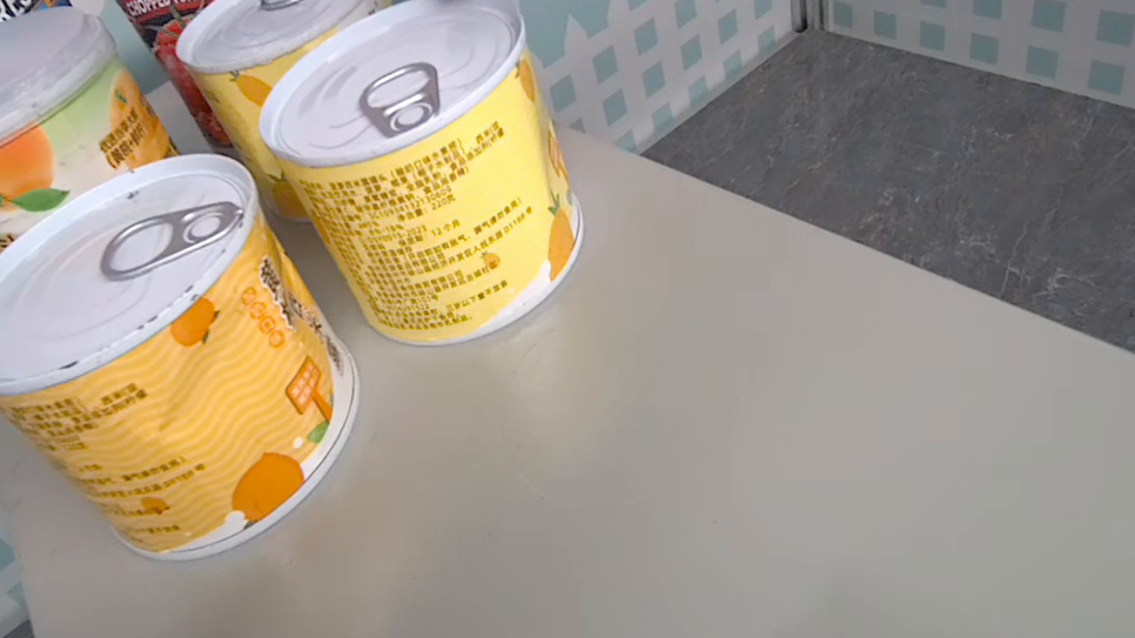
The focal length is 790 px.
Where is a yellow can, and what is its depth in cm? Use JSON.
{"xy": [142, 333], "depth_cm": 16.0}
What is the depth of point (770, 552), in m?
0.155
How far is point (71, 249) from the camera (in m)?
0.193
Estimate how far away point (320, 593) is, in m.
0.178
